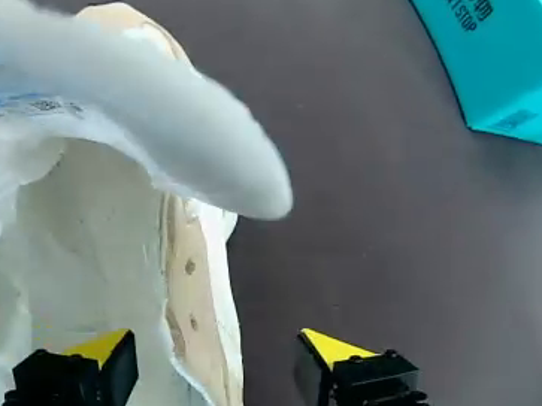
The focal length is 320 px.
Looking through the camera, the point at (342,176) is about 0.207 meters away.
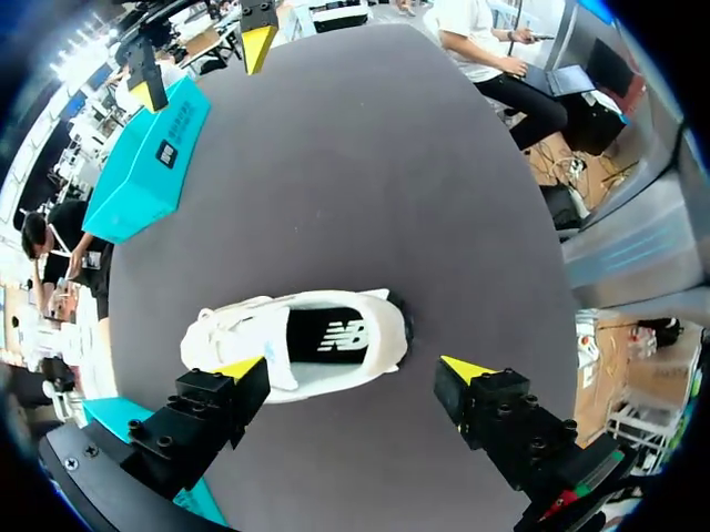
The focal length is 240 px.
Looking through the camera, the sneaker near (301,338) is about 0.233 meters away.
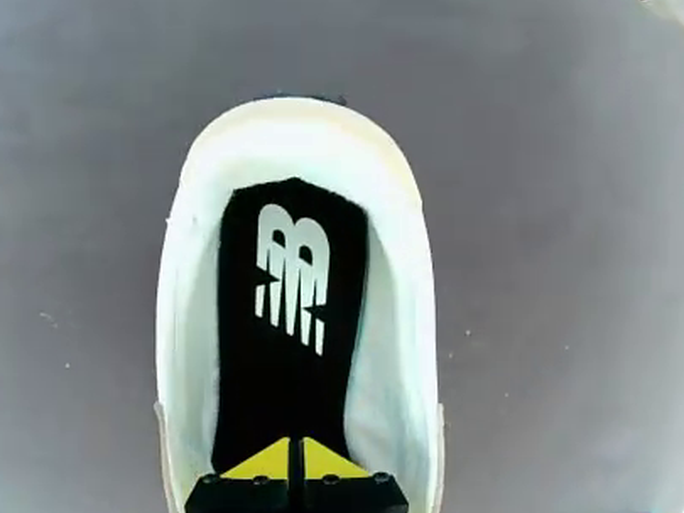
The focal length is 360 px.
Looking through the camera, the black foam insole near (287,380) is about 0.133 meters away.
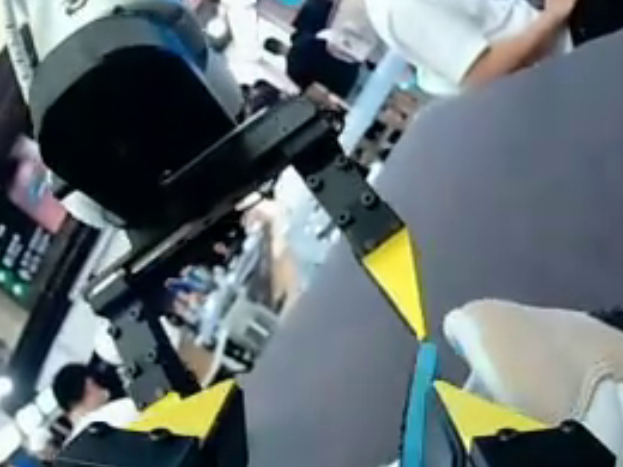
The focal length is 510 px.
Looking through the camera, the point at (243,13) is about 5.492 meters away.
